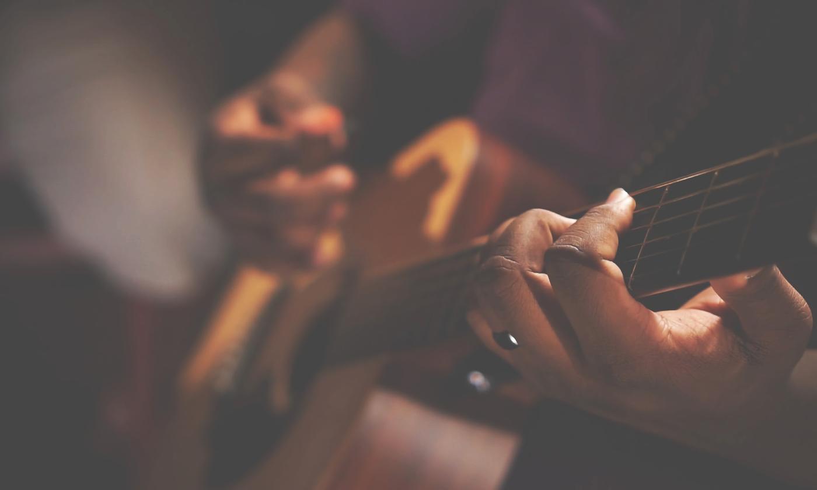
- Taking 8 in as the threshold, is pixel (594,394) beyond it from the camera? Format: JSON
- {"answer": true}
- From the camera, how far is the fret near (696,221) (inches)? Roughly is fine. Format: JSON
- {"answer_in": 12}
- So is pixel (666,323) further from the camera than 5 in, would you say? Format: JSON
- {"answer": true}
